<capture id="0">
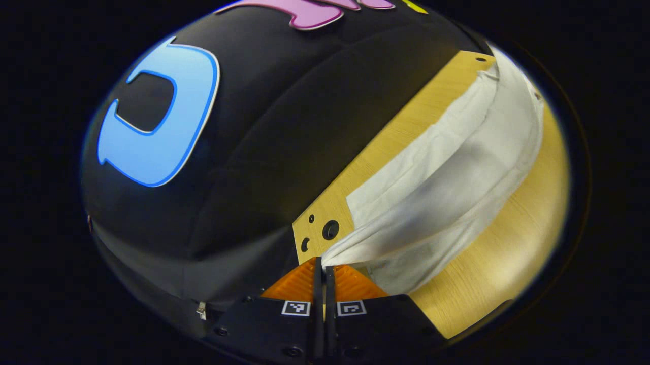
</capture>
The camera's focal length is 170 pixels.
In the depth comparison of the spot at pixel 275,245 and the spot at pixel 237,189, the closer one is the spot at pixel 237,189.
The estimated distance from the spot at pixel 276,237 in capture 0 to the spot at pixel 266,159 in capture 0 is 32 cm.
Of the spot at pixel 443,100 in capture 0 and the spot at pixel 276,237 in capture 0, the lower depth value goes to the spot at pixel 443,100 in capture 0.
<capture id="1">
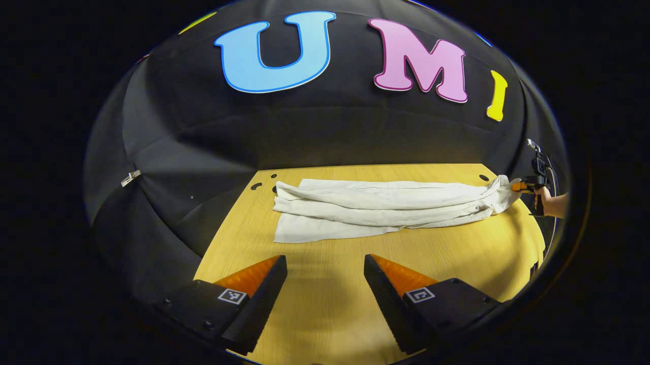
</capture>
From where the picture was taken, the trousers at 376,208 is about 41 cm away.
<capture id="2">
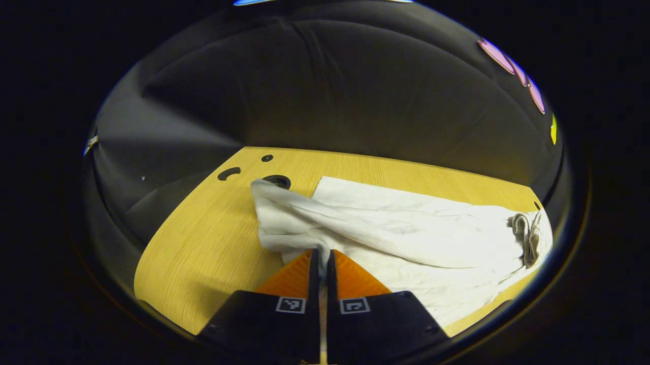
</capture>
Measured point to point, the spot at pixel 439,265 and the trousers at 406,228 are 6 cm apart.
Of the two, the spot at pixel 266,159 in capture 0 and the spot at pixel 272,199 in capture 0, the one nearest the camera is the spot at pixel 266,159 in capture 0.
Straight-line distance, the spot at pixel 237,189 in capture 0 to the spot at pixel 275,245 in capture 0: 28 cm.
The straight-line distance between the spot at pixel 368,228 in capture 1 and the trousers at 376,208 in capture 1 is 8 cm.
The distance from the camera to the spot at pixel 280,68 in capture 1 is 29 cm.
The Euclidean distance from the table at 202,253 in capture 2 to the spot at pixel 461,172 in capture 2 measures 50 cm.
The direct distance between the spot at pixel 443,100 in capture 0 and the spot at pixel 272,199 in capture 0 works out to 53 cm.
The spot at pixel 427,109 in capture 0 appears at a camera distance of 31 cm.
